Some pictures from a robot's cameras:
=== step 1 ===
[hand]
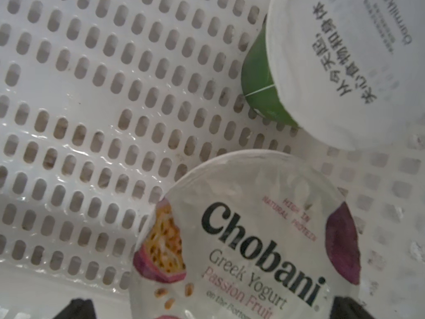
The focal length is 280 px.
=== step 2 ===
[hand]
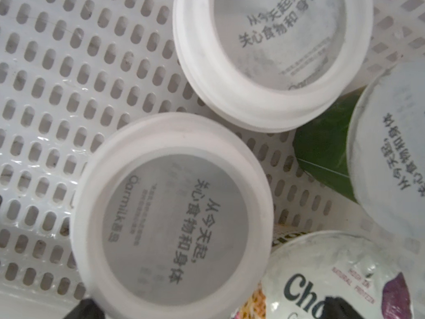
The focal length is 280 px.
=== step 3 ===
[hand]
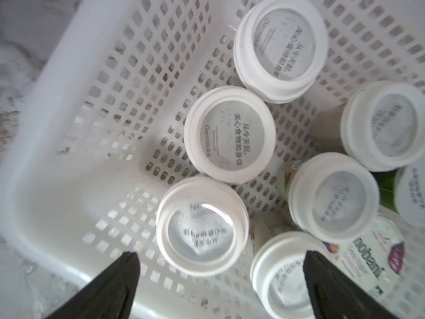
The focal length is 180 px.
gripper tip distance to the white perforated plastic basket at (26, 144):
12.2 cm.
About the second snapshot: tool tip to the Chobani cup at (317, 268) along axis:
2.9 cm.
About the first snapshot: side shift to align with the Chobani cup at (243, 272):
Right: 1.1 cm.
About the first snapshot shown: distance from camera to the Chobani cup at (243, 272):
10.8 cm.
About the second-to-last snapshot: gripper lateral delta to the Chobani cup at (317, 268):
Right: 4.6 cm.
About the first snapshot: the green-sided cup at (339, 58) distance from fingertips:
9.1 cm.
